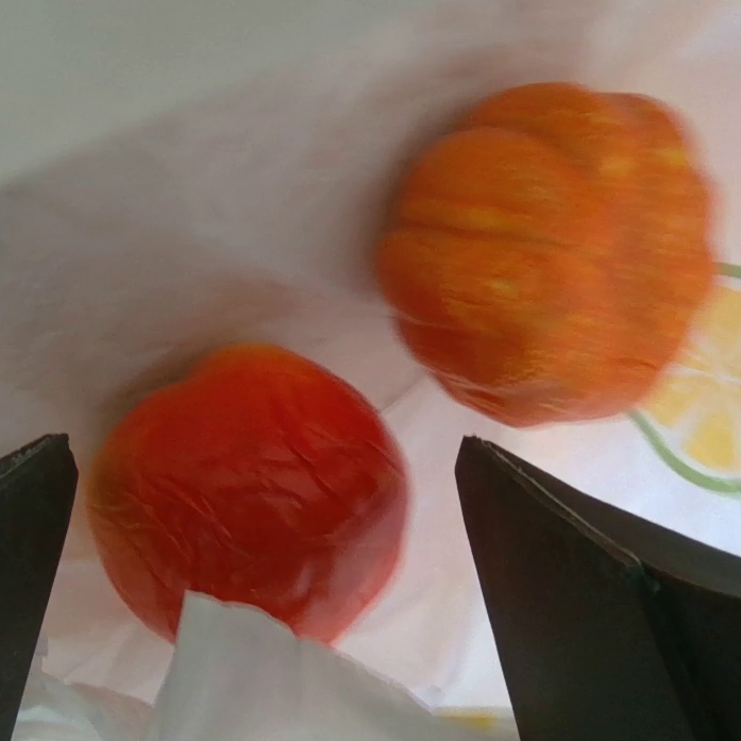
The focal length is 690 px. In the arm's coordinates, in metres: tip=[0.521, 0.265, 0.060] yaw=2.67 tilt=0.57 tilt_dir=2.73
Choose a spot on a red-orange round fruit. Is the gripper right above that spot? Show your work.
Red-orange round fruit: pixel (247, 482)
Where the gripper would land: (265, 434)
Gap right in the picture ≈ -0.012 m
Gap up in the picture ≈ 0.008 m (measured in the arm's xy plane; from this camera angle, the point appears below the landing spot)
Picture right, in the arm's axes = (cos(yaw), sin(yaw)) = (cos(2.67), sin(2.67)) = (-0.891, 0.454)
Picture up, in the arm's axes = (-sin(yaw), cos(yaw)) = (-0.454, -0.891)
Move = gap right · picture right + gap up · picture up = -0.012 · (-0.891, 0.454) + 0.008 · (-0.454, -0.891) = (0.007, -0.013) m
Goal = tip + move = (0.521, 0.265) + (0.007, -0.013) = (0.528, 0.252) m
Distance to move = √(0.007² + (-0.013)²) = 0.015 m
Lined up (within 0.02 m)? 0.015 < 0.02, so yes
